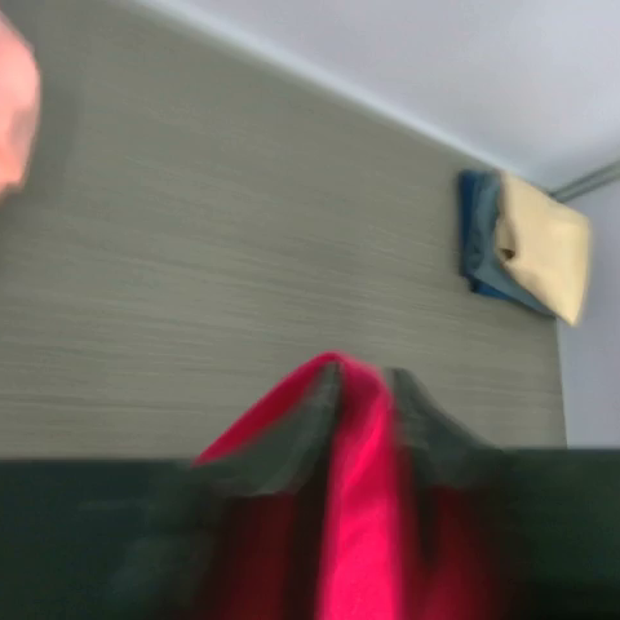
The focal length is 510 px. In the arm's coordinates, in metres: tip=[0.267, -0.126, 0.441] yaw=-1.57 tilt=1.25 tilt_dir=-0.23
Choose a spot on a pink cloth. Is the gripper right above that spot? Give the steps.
Pink cloth: at (1, 80)
Going straight down, the gripper lands at: (118, 442)
Offset right in the picture ≈ -0.135 m
Offset up in the picture ≈ 0.252 m
Picture right, in the arm's axes = (cos(yaw), sin(yaw)) = (cos(-1.57), sin(-1.57)) = (0.001, -1.000)
Picture up, in the arm's axes = (-sin(yaw), cos(yaw)) = (1.000, 0.001)
Move = offset right · picture right + offset up · picture up = -0.135 · (0.001, -1.000) + 0.252 · (1.000, 0.001) = (0.252, 0.135) m
Target = tip + move = (0.267, -0.126) + (0.252, 0.135) = (0.519, 0.009) m
Length of the move = √(0.252² + 0.135²) = 0.286 m
Lined up (within 0.02 m)? 0.286 ≥ 0.02, so no
